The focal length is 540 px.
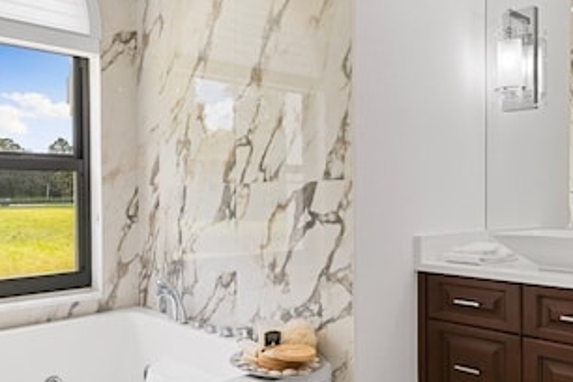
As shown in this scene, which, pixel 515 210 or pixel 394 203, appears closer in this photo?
pixel 394 203

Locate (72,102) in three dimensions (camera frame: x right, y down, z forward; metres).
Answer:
(-1.20, -0.49, 2.90)

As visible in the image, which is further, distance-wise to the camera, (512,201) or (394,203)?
(512,201)

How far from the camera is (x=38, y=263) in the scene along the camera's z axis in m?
2.77

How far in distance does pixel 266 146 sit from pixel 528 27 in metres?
1.29

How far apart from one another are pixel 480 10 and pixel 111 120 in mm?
1918

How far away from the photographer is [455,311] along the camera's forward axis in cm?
216

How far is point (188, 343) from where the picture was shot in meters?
2.38

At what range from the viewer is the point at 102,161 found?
285 centimetres

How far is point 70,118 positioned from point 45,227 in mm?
613

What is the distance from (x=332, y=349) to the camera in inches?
80.6

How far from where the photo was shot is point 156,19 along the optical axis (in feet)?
9.39

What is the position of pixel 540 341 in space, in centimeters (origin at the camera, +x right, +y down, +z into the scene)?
(86, 52, 194)

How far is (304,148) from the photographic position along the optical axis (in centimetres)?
215

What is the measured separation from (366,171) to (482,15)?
1.11 m

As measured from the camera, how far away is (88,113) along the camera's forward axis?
2928mm

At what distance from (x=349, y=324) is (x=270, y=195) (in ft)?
2.04

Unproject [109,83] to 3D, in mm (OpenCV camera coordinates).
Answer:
(-979, -589, 2888)

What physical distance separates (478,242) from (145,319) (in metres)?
1.61

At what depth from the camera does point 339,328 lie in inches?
79.8

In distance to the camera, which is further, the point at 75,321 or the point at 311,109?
the point at 75,321
